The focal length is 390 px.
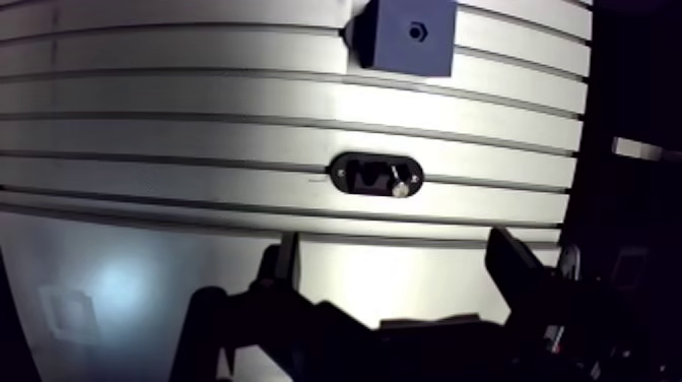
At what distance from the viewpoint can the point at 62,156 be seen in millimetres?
406

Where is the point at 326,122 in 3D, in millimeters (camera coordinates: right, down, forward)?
(0, -78, 416)

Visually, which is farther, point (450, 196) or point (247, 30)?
point (450, 196)

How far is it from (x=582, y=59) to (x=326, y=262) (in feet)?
1.36

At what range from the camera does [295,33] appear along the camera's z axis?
15.09 inches

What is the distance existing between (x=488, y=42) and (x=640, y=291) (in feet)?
7.34

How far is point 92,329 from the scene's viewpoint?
1.509 ft

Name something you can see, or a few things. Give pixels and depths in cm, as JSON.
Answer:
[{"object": "black oval holder", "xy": [350, 173], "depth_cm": 41.4}, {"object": "slotted table", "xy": [183, 101], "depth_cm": 39.6}, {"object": "blue block", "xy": [401, 52], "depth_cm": 32.7}]

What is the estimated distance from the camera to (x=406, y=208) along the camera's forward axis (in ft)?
1.45

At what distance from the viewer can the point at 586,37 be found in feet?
1.28

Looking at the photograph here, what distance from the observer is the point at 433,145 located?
16.68 inches

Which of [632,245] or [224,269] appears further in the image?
[632,245]

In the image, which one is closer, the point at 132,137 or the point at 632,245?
the point at 132,137

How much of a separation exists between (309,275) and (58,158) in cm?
34.9

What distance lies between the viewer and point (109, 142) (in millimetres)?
404

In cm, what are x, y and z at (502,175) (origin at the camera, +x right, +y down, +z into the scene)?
(21.3, -2.4, 43.7)

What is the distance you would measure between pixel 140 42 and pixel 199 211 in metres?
0.21

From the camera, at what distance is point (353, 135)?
1.368ft
